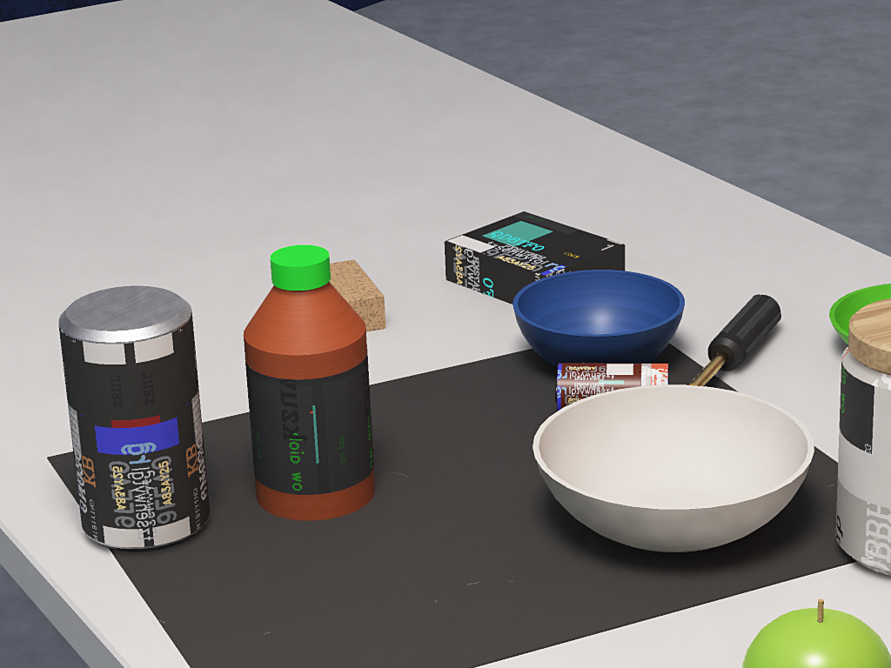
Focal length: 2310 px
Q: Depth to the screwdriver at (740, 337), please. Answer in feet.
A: 4.4ft.
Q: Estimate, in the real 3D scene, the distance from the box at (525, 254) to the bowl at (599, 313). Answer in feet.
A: 0.3ft.
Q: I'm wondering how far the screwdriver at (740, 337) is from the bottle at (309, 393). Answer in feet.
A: 1.0ft.
